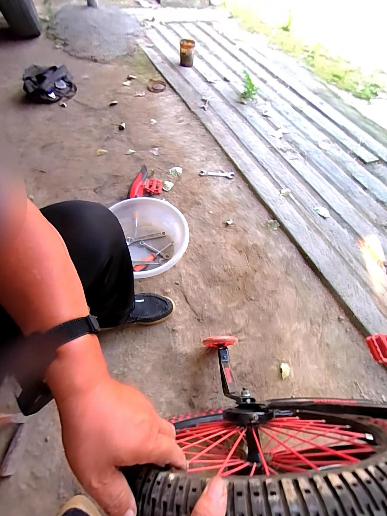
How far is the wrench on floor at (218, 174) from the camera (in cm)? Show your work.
Edges: (198, 173), (234, 175)
True span ≈ 18.7 cm
Span in pixels = √((234 - 198)² + (175 - 173)²) = 36 px
Focal length ≈ 210 px
Distance = focal length · true span / span in pixels = 210 · 18.7 / 36 = 109.1 cm
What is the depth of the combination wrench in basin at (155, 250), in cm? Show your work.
Edges: (139, 243), (172, 244)
True span ≈ 13.6 cm
Span in pixels = √((172 - 139)² + (244 - 243)²) = 33 px
Distance = focal length · true span / span in pixels = 210 · 13.6 / 33 = 86.5 cm
